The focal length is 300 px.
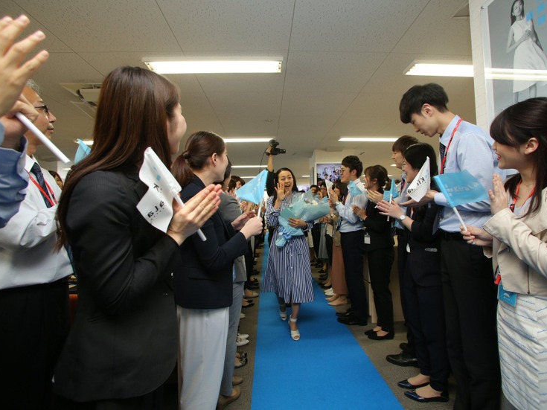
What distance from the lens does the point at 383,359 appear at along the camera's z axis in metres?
2.34

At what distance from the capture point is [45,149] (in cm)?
740

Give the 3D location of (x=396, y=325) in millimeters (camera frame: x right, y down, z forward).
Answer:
(1241, 1217, 3003)

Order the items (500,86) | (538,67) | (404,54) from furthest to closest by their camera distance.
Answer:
(404,54) → (500,86) → (538,67)

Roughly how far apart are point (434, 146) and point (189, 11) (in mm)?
7296

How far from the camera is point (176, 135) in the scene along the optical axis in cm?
95

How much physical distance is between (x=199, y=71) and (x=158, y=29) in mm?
828

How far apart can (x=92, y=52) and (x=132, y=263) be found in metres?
3.31

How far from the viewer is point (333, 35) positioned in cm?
287

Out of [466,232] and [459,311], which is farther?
[459,311]

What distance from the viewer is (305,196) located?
9.67 feet

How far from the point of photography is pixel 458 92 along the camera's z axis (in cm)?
438

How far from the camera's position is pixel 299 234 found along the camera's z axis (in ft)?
9.23

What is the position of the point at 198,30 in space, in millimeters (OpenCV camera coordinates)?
(-683, -1592, 2801)

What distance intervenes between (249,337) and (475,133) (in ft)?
8.14

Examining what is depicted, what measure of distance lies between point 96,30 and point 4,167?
2789mm

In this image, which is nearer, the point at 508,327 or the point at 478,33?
the point at 508,327

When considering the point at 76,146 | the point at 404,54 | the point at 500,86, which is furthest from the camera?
the point at 76,146

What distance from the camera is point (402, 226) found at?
7.51 ft

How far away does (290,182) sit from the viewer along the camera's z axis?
308cm

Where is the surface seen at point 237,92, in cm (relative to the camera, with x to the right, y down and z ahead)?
(-51, -158, 430)

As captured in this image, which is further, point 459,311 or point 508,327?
point 459,311

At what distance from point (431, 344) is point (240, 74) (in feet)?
11.2
